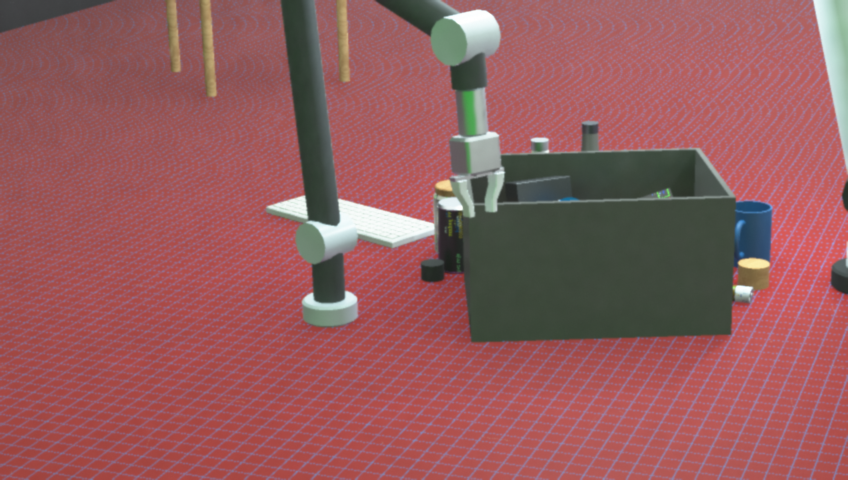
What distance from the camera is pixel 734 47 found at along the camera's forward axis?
459.8 centimetres

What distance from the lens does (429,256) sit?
2793 mm

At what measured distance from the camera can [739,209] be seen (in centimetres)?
271.7

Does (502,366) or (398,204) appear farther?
(398,204)

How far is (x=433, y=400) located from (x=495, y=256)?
276mm

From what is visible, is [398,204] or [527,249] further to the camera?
[398,204]

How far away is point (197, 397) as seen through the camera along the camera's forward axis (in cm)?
221.1

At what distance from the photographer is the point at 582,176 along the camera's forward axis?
2.609m

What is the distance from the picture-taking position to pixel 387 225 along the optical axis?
2923 millimetres

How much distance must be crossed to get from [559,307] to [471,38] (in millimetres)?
467

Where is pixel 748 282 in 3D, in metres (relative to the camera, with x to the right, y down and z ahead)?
(0.538, 0.071, 2.575)

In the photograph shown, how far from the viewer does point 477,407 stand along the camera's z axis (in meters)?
2.151

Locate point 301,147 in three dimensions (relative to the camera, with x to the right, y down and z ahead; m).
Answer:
(-0.190, -0.144, 2.410)

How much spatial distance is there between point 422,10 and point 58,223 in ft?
3.815

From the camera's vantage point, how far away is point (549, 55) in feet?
14.954

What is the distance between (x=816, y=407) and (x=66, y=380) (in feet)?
3.527

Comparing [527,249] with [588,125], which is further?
[588,125]

